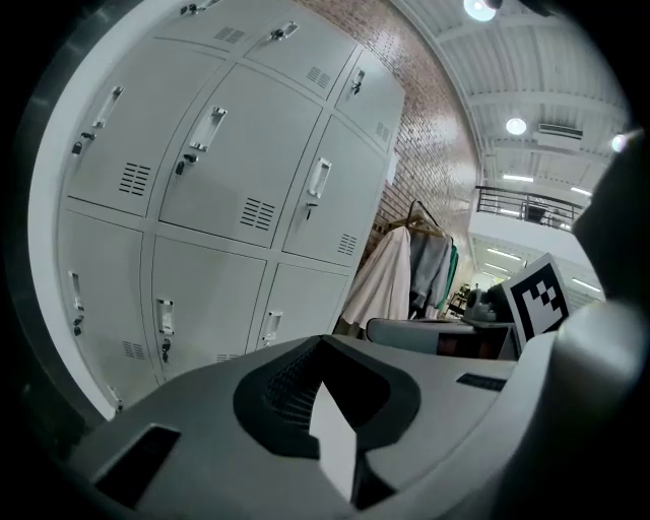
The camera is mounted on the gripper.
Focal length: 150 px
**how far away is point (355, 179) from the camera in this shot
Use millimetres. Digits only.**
439

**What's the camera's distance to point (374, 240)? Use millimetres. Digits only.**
1183

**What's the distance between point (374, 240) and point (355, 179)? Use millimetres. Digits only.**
815

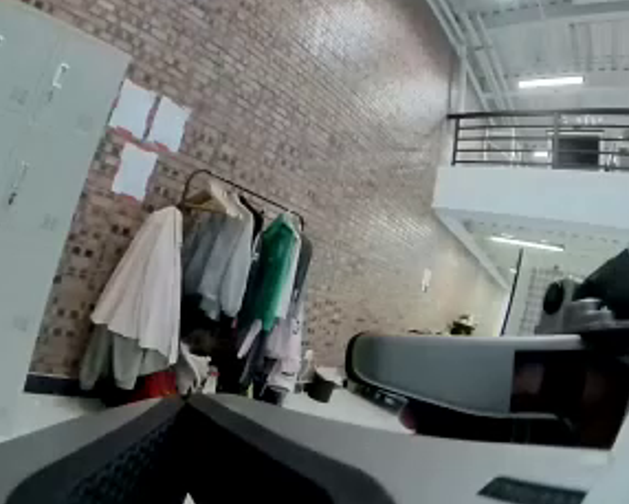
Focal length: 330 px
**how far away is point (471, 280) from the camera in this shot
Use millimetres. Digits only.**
7548

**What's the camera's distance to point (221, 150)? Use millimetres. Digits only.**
2076

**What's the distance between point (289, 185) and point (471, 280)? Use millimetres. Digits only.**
6203

